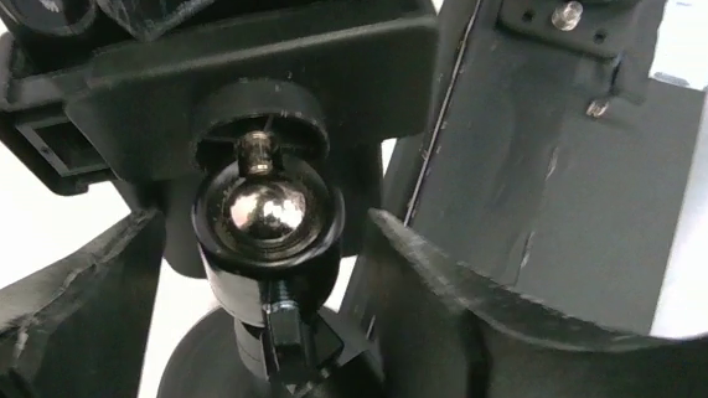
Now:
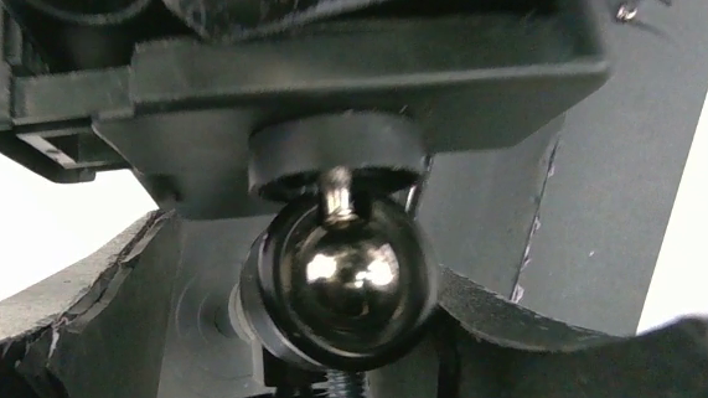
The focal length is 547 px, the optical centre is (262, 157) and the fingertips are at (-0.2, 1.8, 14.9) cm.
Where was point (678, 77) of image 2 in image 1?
[654, 168]
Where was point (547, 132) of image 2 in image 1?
[522, 215]
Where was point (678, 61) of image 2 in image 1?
[653, 153]
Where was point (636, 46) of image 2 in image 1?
[608, 138]
